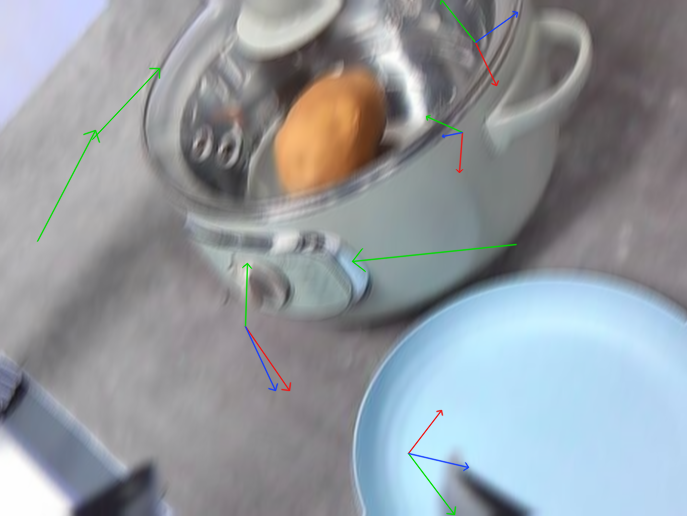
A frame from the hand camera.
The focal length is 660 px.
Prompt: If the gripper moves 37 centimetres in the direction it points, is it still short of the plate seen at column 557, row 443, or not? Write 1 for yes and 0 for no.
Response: 0

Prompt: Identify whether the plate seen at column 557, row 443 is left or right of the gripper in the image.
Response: right

